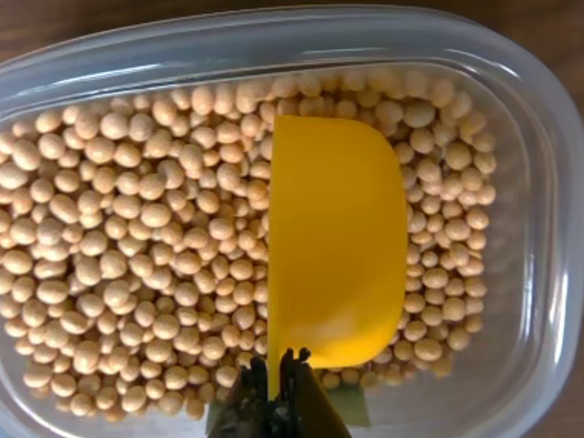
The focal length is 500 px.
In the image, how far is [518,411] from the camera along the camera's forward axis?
0.422 feet

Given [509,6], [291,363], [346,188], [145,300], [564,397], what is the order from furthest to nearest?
[564,397] → [509,6] → [145,300] → [346,188] → [291,363]

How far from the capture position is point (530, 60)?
0.104 m

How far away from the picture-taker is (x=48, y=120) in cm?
11.8

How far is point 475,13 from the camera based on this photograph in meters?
0.166

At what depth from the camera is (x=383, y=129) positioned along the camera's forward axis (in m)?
0.130

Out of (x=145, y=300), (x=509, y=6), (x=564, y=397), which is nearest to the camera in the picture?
(x=145, y=300)

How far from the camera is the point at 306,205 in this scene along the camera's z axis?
11.0 centimetres

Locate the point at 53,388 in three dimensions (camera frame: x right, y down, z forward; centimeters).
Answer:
(-7.0, 5.0, 14.1)

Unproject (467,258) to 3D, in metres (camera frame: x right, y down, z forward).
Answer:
(0.049, 0.011, 0.143)

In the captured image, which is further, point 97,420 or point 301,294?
point 97,420

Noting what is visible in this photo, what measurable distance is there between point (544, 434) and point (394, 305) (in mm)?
161

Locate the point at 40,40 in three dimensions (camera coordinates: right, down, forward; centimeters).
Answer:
(-8.6, -6.1, 16.6)

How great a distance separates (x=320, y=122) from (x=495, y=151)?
1.77 inches

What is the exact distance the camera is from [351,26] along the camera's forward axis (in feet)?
0.335

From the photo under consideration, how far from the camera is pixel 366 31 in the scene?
102 millimetres

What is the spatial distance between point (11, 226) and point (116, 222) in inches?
1.07

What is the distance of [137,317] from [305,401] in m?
0.077

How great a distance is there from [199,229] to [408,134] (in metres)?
0.060

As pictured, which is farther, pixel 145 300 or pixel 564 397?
pixel 564 397

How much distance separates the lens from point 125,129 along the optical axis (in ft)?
0.399

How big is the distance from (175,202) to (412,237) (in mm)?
67

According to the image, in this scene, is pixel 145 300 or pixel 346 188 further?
pixel 145 300
